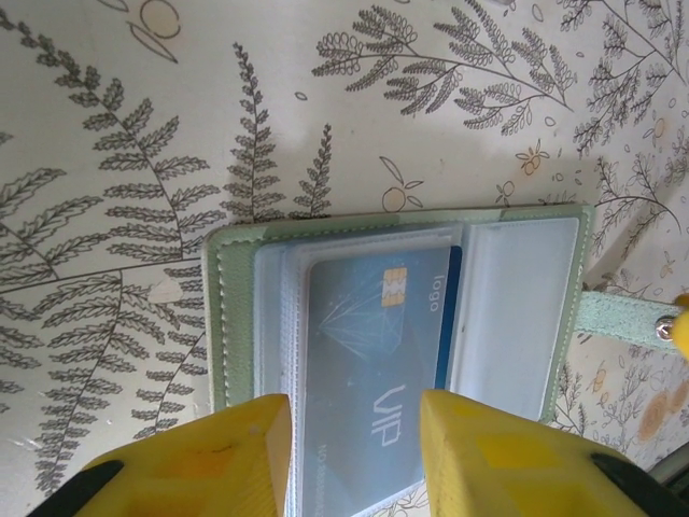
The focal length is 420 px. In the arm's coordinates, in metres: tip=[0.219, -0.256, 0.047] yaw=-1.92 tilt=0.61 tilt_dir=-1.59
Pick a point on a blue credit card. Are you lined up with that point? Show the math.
Blue credit card: at (377, 306)
Going straight down, the gripper lands at: (311, 372)
Error right in the picture ≈ 0.021 m
Error up in the picture ≈ 0.014 m
Picture right, in the arm's axes = (cos(yaw), sin(yaw)) = (cos(-1.92), sin(-1.92)) = (-0.342, -0.940)
Picture up, in the arm's axes = (-sin(yaw), cos(yaw)) = (0.940, -0.342)
Move = error right · picture right + error up · picture up = 0.021 · (-0.342, -0.940) + 0.014 · (0.940, -0.342) = (0.006, -0.025) m
Goal = tip + move = (0.219, -0.256) + (0.006, -0.025) = (0.225, -0.281) m
Length of the move = √(0.006² + (-0.025)²) = 0.026 m
Lined up (within 0.02 m)? 0.026 ≥ 0.02, so no
